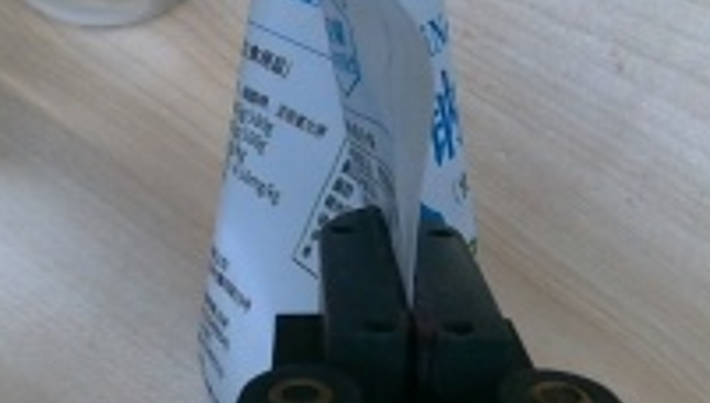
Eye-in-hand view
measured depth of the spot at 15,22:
23.5 centimeters
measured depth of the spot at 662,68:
24.0 centimeters
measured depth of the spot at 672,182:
23.9 centimeters
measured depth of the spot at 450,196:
13.2 centimeters
